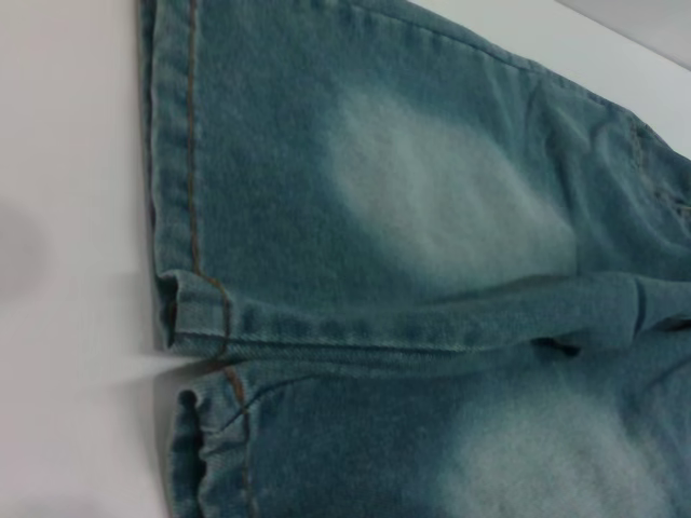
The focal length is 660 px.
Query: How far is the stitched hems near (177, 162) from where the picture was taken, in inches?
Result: 8
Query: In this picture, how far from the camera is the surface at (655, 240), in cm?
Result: 38
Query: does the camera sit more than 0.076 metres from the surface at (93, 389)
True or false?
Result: true
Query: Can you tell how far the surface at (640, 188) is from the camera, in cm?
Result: 41
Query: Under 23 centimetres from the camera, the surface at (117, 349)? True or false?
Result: true
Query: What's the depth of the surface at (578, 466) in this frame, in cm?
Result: 27
